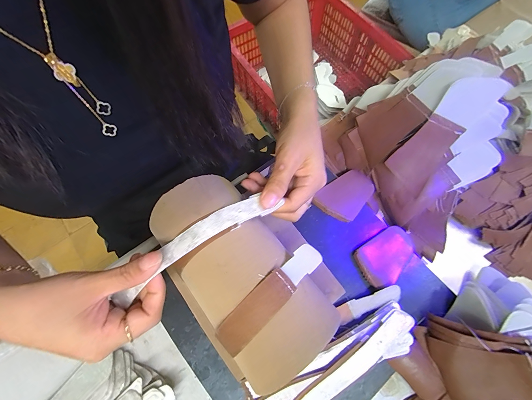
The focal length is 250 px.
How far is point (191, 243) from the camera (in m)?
0.207
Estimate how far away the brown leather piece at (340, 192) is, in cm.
35.4
